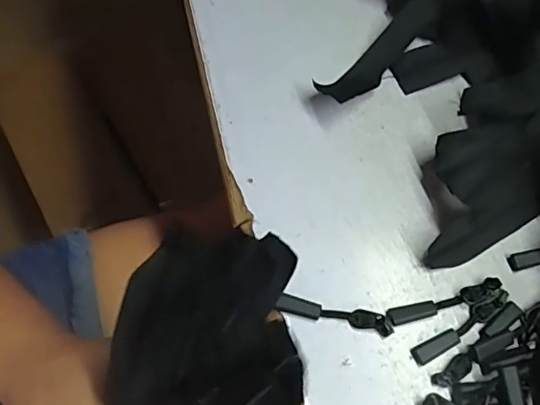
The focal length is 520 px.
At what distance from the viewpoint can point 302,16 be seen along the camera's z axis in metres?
0.346

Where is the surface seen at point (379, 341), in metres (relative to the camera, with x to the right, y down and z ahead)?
(0.055, 0.069, 0.258)

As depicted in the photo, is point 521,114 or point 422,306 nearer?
point 422,306

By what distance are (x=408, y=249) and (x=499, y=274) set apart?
0.050 metres

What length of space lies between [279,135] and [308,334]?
0.118 meters

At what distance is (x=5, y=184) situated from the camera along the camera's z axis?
116.3cm

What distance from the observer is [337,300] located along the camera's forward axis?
0.869 feet

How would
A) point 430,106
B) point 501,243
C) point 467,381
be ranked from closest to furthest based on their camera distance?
1. point 467,381
2. point 501,243
3. point 430,106

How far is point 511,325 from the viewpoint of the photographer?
25.8 cm

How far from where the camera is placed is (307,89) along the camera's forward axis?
0.319m

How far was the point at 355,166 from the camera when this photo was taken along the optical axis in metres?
0.301

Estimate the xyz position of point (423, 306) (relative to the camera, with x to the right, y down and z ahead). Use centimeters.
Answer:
(7.8, 5.3, 26.2)

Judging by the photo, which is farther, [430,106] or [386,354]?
[430,106]

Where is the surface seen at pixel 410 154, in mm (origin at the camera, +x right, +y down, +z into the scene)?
(83, -28, 304)

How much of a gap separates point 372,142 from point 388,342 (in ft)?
0.380

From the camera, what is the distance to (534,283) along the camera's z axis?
27.0 cm

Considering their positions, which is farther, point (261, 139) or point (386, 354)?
point (261, 139)

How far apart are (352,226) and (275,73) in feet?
0.361

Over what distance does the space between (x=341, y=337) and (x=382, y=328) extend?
2.1 cm

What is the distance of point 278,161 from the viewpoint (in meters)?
0.301

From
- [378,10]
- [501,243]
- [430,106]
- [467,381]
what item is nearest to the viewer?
[467,381]

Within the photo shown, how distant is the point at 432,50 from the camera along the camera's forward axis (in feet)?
1.060
